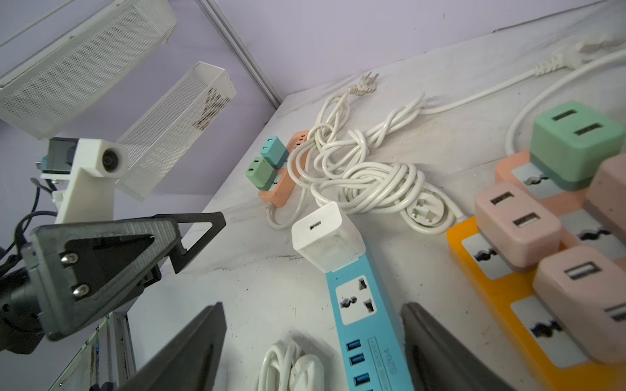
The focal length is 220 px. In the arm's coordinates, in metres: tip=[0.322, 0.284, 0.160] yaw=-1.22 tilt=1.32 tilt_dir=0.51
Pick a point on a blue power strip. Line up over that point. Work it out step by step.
Blue power strip: pixel (372, 336)
Where the gripper would land: (394, 367)
Offset right in the picture ~ -0.012 m
Offset up in the picture ~ 0.022 m
Picture right, in the arm's axes = (cos(yaw), sin(yaw)) = (cos(-1.22), sin(-1.22)) = (0.344, -0.939)
Picture up, in the arm's axes = (-sin(yaw), cos(yaw)) = (0.939, 0.344)
Move = offset right * picture right + offset up * picture up = -0.012 * (0.344, -0.939) + 0.022 * (0.939, 0.344) = (0.017, 0.019) m
New position = tip + move = (0.322, 0.284) + (0.017, 0.019) = (0.339, 0.303) m
Length of the move = sqrt(0.017**2 + 0.019**2) = 0.025 m
Lined up to begin with (within 0.02 m)? 0.025 >= 0.02, so no
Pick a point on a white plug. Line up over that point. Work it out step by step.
White plug: pixel (327, 239)
Where the gripper would land: (394, 367)
Offset right in the picture ~ -0.023 m
Offset up in the picture ~ 0.084 m
Picture right, in the arm's axes = (cos(yaw), sin(yaw)) = (cos(-1.22), sin(-1.22)) = (0.344, -0.939)
Picture up, in the arm's axes = (-sin(yaw), cos(yaw)) = (0.939, 0.344)
Move = offset right * picture right + offset up * picture up = -0.023 * (0.344, -0.939) + 0.084 * (0.939, 0.344) = (0.071, 0.050) m
New position = tip + move = (0.322, 0.284) + (0.071, 0.050) = (0.393, 0.334) m
Length of the move = sqrt(0.071**2 + 0.050**2) = 0.087 m
Lined up to begin with (within 0.02 m)? 0.087 >= 0.02, so no
